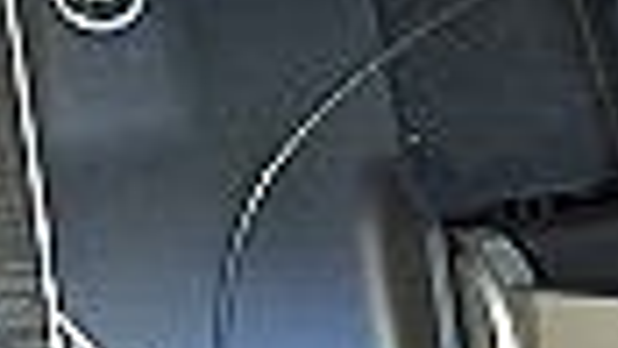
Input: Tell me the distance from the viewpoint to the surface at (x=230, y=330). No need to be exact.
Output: I'd estimate 39 centimeters.
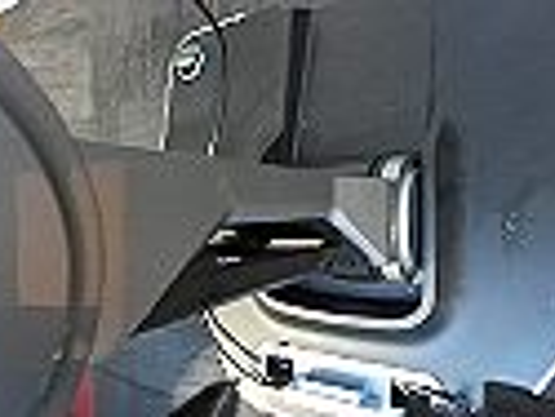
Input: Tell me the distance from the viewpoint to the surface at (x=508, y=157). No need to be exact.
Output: I'd estimate 38 centimeters.
